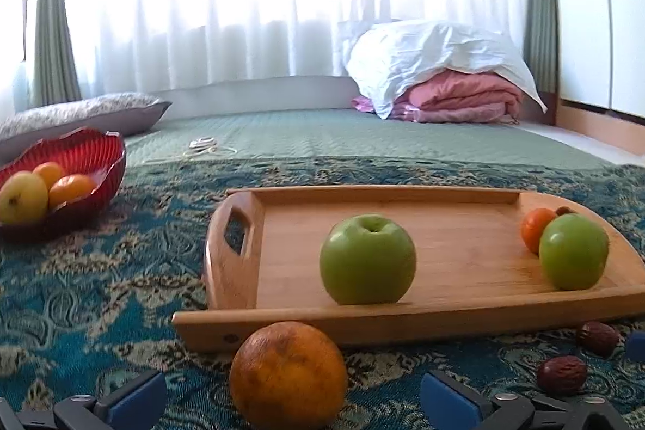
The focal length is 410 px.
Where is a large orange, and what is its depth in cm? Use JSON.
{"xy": [289, 378], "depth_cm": 15.9}
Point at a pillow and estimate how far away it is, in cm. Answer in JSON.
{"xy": [75, 117], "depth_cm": 112.8}
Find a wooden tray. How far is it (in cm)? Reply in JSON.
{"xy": [456, 253], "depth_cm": 32.2}
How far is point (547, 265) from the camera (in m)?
0.26
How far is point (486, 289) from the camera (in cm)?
27.1
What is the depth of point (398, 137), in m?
0.99
